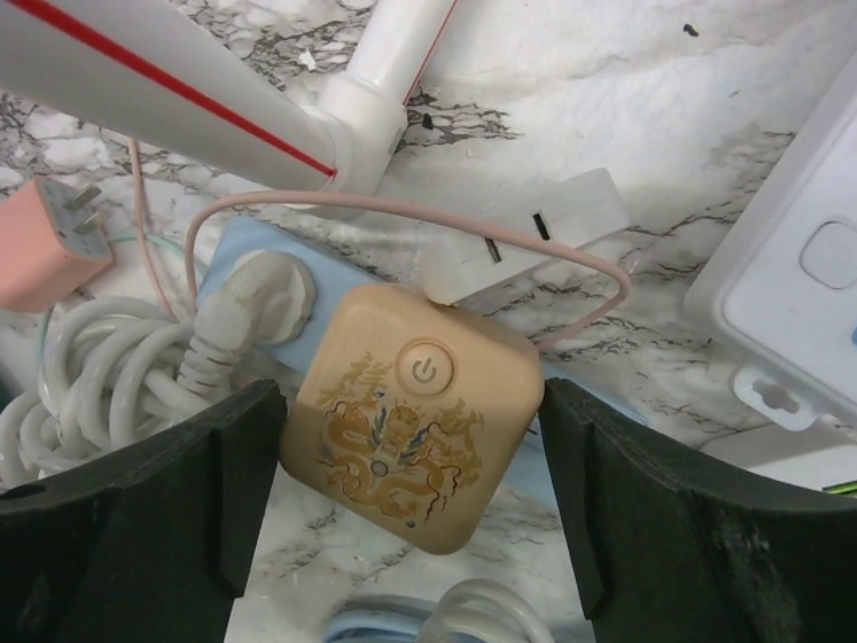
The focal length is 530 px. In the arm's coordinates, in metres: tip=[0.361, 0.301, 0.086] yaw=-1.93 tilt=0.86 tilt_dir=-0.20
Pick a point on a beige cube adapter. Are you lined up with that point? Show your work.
Beige cube adapter: pixel (415, 407)
Where the gripper would land, going straight down: (410, 393)
Error right in the image ~ 0.006 m
Error up in the image ~ 0.000 m
Image right, in the arm's axes = (cos(yaw), sin(yaw)) = (cos(-1.93), sin(-1.93)) = (-0.352, -0.936)
Image up, in the arm's axes = (-sin(yaw), cos(yaw)) = (0.936, -0.352)
Move = error right * image right + error up * image up = 0.006 * (-0.352, -0.936) + 0.000 * (0.936, -0.352) = (-0.002, -0.006) m
New position = tip + move = (0.361, 0.301) + (-0.002, -0.006) = (0.359, 0.295) m
Distance to move = sqrt((-0.002)**2 + (-0.006)**2) = 0.006 m
Lined up (within 0.02 m)? 0.006 < 0.02, so yes
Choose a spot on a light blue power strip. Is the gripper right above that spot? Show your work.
Light blue power strip: pixel (245, 235)
Where the gripper would land, going straight down: (410, 393)
Error right in the image ~ -0.071 m
Error up in the image ~ 0.053 m
Image right, in the arm's axes = (cos(yaw), sin(yaw)) = (cos(-1.93), sin(-1.93)) = (-0.352, -0.936)
Image up, in the arm's axes = (-sin(yaw), cos(yaw)) = (0.936, -0.352)
Move = error right * image right + error up * image up = -0.071 * (-0.352, -0.936) + 0.053 * (0.936, -0.352) = (0.075, 0.048) m
New position = tip + move = (0.361, 0.301) + (0.075, 0.048) = (0.436, 0.349) m
Distance to move = sqrt(0.075**2 + 0.048**2) = 0.089 m
Lined up (within 0.02 m)? 0.089 >= 0.02, so no
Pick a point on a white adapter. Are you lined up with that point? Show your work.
White adapter: pixel (579, 210)
Where the gripper would land, going straight down: (410, 393)
Error right in the image ~ 0.046 m
Error up in the image ~ 0.046 m
Image right, in the arm's axes = (cos(yaw), sin(yaw)) = (cos(-1.93), sin(-1.93)) = (-0.352, -0.936)
Image up, in the arm's axes = (-sin(yaw), cos(yaw)) = (0.936, -0.352)
Move = error right * image right + error up * image up = 0.046 * (-0.352, -0.936) + 0.046 * (0.936, -0.352) = (0.027, -0.059) m
New position = tip + move = (0.361, 0.301) + (0.027, -0.059) = (0.388, 0.242) m
Distance to move = sqrt(0.027**2 + (-0.059)**2) = 0.065 m
Lined up (within 0.02 m)? 0.065 >= 0.02, so no
